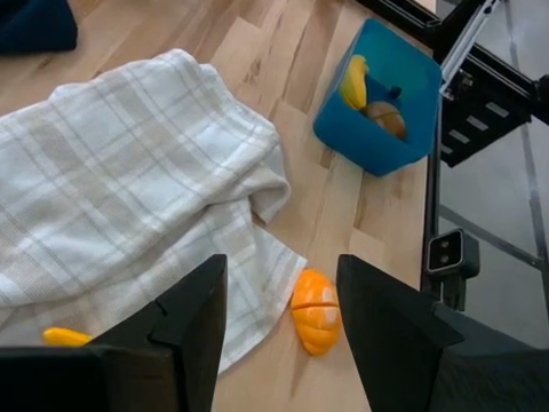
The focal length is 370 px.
Is the gripper currently to the right of the checked cloth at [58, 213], so that it must move left? (Y/N) Y
How far ahead along the tool axis is the checked cloth from the TCP? 6.2 in
